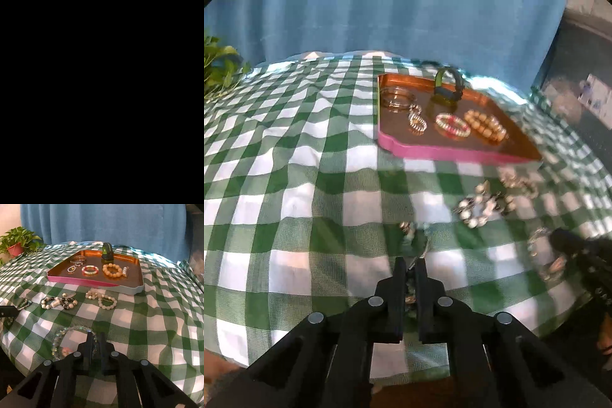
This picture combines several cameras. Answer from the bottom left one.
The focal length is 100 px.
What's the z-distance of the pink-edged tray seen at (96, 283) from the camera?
Roughly 7.5 inches from the viewpoint.
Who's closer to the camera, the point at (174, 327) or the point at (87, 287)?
The point at (174, 327), by the look of it.
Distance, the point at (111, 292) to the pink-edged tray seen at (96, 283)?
I'd say 1.4 inches.
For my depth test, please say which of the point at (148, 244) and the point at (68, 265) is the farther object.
The farther one is the point at (148, 244).
